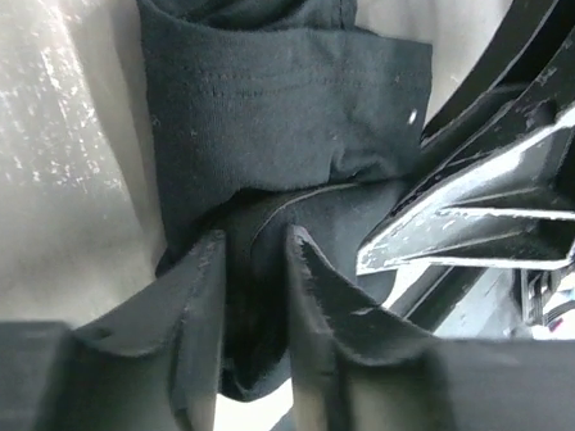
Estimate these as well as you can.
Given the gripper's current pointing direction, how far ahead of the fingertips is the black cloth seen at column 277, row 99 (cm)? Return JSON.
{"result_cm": 2.4}
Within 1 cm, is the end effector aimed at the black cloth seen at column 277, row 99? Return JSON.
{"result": false}
